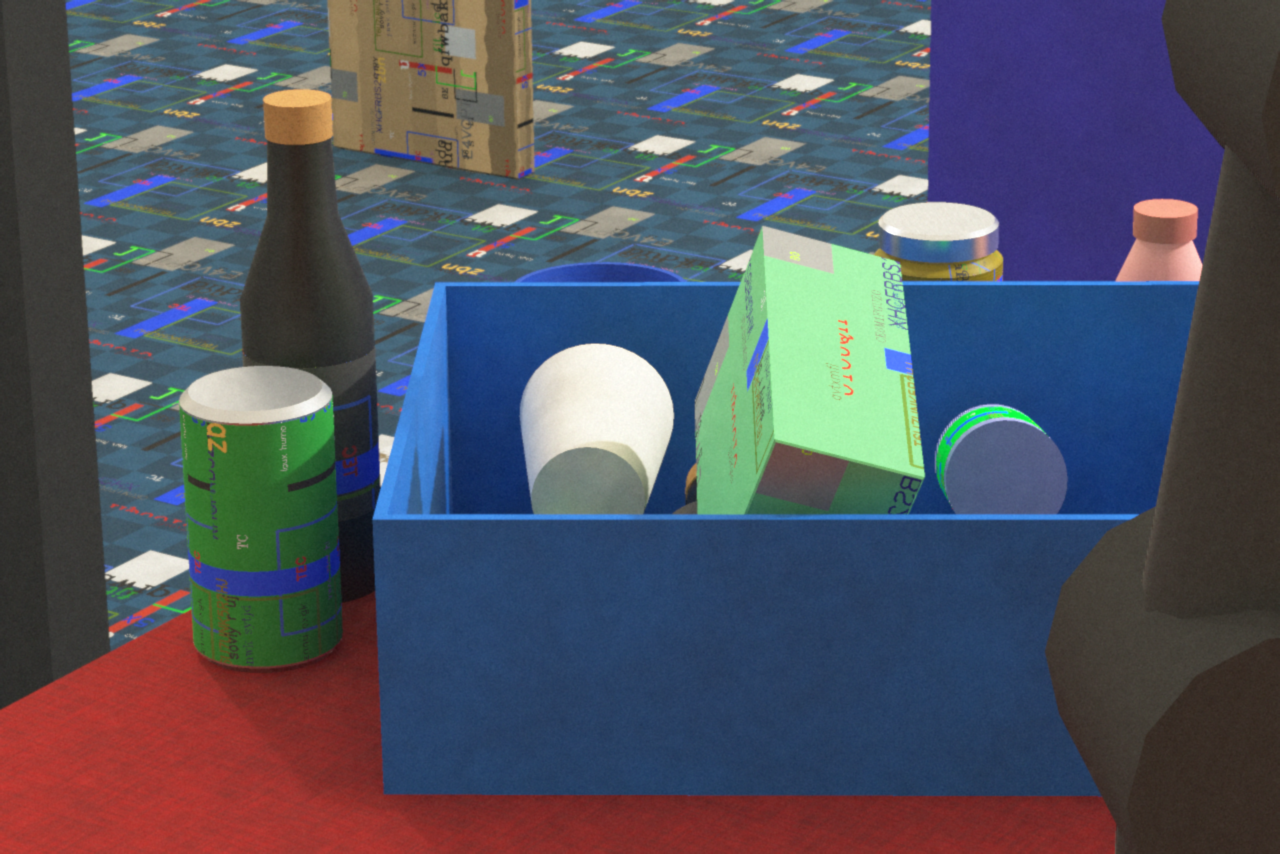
the cup at (594, 432) observed depth (feet): 5.2
spatial distance the cup at (594, 432) to the can at (261, 518) (feet): 0.5
Distance (the box at (810, 388), the spot at (45, 190)) (feet): 4.6
viewer distance to the box at (810, 388) (feet): 4.7
the spot at (820, 585) z distance from camera (feet): 4.6
measured depth of the can at (261, 518) (feet): 5.0
